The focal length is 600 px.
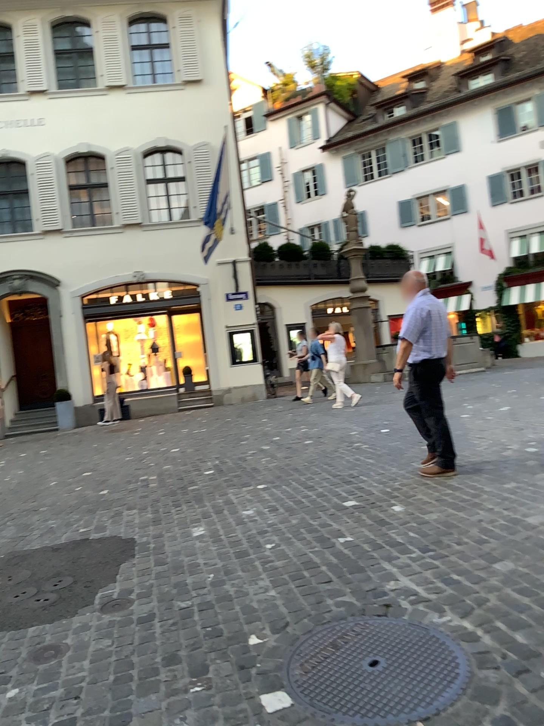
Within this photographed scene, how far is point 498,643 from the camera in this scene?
237cm

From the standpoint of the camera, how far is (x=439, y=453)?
4.69 meters

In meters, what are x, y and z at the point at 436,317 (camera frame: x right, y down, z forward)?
(1.29, -0.29, 4.67)

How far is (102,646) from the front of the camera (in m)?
2.70

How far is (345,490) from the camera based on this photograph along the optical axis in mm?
4695

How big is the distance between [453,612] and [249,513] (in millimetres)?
2003

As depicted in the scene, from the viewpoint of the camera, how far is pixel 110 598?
3.19 m

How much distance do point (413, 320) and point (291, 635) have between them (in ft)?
8.95

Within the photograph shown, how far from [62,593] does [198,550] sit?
0.82 meters

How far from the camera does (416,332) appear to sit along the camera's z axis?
15.3 feet

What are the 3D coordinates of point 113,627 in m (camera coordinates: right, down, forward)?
(-0.75, 1.30, 2.88)

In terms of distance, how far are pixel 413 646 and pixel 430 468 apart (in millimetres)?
2420

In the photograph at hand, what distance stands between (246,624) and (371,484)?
7.28ft

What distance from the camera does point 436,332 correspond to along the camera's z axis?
4.67m

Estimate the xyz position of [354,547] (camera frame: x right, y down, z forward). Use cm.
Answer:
(49, 112, 351)

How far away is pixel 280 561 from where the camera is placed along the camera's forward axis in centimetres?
342

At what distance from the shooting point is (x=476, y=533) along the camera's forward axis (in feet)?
11.4
